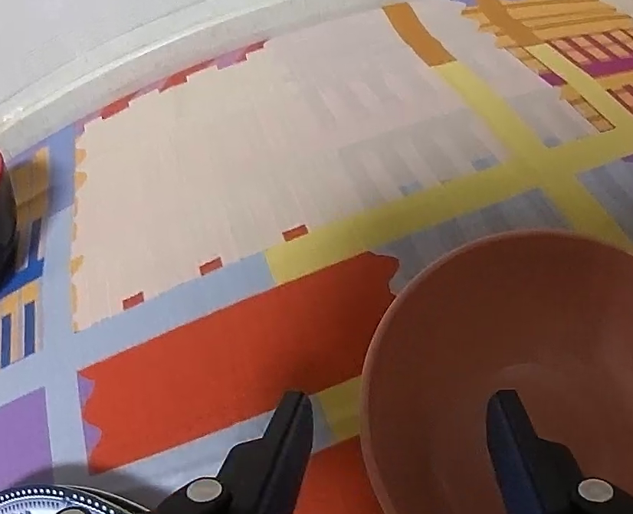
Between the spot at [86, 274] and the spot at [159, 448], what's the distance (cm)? 12.2
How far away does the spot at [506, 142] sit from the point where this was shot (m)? 0.259
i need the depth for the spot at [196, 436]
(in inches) 7.6
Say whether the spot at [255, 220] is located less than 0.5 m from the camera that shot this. yes
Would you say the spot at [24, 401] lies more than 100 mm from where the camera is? yes
